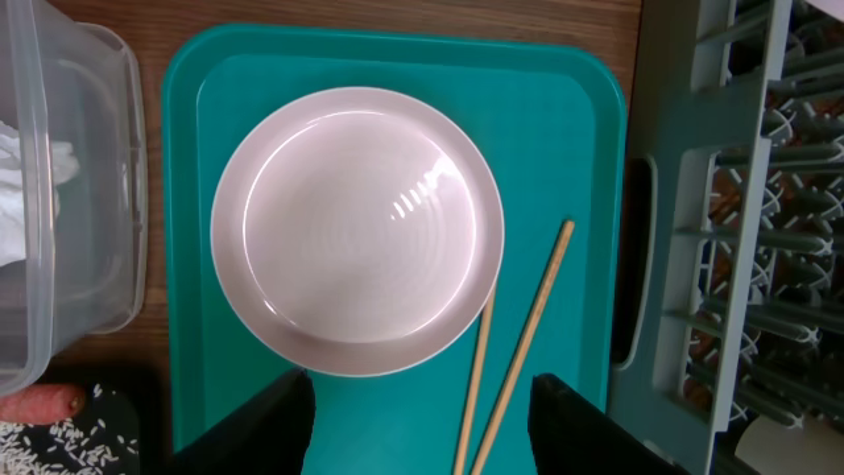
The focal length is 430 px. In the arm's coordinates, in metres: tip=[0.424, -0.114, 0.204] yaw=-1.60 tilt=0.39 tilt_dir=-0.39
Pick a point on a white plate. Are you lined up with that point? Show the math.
White plate: pixel (359, 217)
Spot straight below the gripper: (378, 261)
Error right in the picture ≈ -0.013 m
Error up in the picture ≈ 0.031 m
Picture right, in the arm's axes = (cos(yaw), sin(yaw)) = (cos(-1.60), sin(-1.60)) = (-0.029, -1.000)
Picture up, in the arm's axes = (-sin(yaw), cos(yaw)) = (1.000, -0.029)
Move = error right × picture right + error up × picture up = -0.013 × (-0.029, -1.000) + 0.031 × (1.000, -0.029) = (0.031, 0.012) m
Target = tip + move = (0.424, -0.114) + (0.031, 0.012) = (0.455, -0.102) m
Distance to move = √(0.031² + 0.012²) = 0.033 m
Lined up (within 0.02 m)? 0.033 ≥ 0.02, so no
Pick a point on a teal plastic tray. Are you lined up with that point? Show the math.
Teal plastic tray: pixel (529, 96)
Spot straight below the gripper: (378, 261)
Error right in the picture ≈ 0.106 m
Error up in the picture ≈ 0.115 m
Picture right, in the arm's axes = (cos(yaw), sin(yaw)) = (cos(-1.60), sin(-1.60)) = (-0.029, -1.000)
Picture up, in the arm's axes = (-sin(yaw), cos(yaw)) = (1.000, -0.029)
Move = error right × picture right + error up × picture up = 0.106 × (-0.029, -1.000) + 0.115 × (1.000, -0.029) = (0.112, -0.109) m
Target = tip + move = (0.424, -0.114) + (0.112, -0.109) = (0.536, -0.223) m
Distance to move = √(0.112² + (-0.109)²) = 0.156 m
Lined up (within 0.02 m)? 0.156 ≥ 0.02, so no
